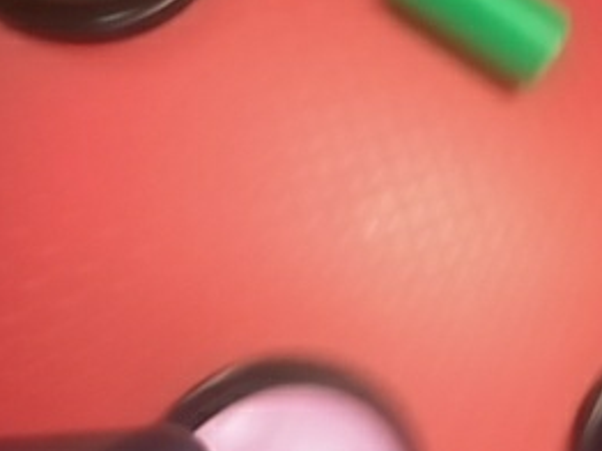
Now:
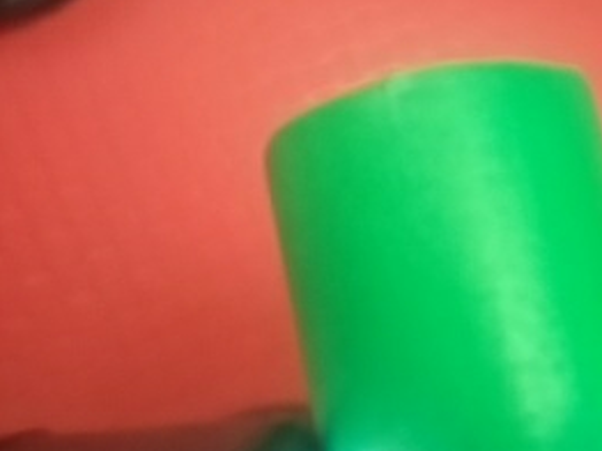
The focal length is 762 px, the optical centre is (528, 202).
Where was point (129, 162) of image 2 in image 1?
[189, 153]
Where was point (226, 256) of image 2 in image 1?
[257, 231]
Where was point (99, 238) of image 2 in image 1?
[160, 209]
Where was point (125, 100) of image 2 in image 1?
[190, 106]
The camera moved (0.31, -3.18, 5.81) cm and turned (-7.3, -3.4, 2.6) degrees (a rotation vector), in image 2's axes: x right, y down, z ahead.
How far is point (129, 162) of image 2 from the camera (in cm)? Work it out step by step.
Same point in image 1: (189, 153)
Lens distortion: too large to triangulate
Depth by eye ≈ 18.3 cm
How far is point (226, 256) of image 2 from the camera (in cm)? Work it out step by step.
Same point in image 1: (257, 231)
Lens distortion: small
Without the rotation = (257, 231) rotated by (7.3, 3.4, -2.6) degrees = (306, 145)
Shift in y = 145 − 256 = -111 px
Pixels from centre = 145 − 202 = -57 px
Depth = (focal length × move down − pixels from centre × move ahead) / shift = (762 × (-3.18) − (-57) × 5.81) / (-111) = (-2423.16 − (-331.17)) / (-111) = -2091.99 / (-111) = 18.8 cm
